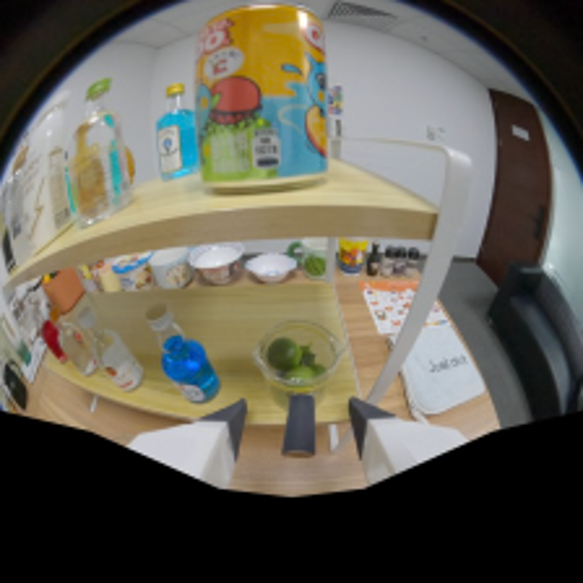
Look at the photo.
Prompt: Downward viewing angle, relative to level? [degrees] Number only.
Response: 37

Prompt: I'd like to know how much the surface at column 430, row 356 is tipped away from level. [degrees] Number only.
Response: 3

